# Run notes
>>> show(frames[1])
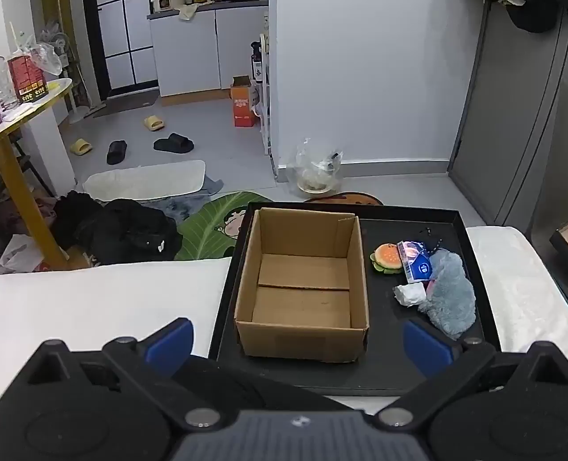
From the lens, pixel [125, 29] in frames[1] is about 2.29 m away.
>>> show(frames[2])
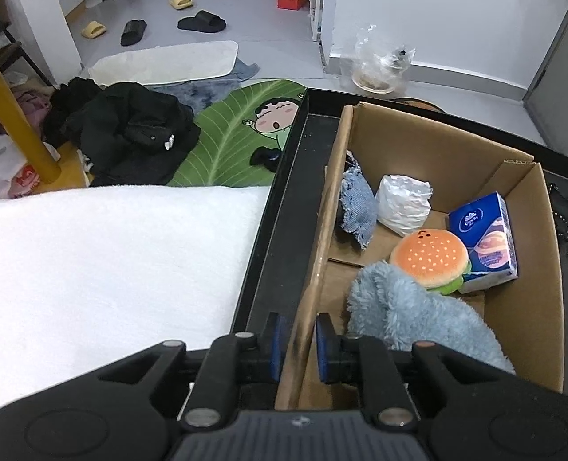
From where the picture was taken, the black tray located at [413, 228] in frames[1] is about 0.60 m away.
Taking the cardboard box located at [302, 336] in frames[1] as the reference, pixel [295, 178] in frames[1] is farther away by 1.10 m.
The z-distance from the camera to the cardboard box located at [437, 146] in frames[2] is 0.22 m.
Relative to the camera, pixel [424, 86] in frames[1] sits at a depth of 1.30 m.
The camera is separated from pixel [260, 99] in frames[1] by 1.68 m.
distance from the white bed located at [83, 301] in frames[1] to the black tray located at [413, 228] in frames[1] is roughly 0.62 m
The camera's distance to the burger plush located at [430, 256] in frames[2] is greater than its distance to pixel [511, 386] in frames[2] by 0.15 m.
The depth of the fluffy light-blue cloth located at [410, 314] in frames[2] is 0.16 m.
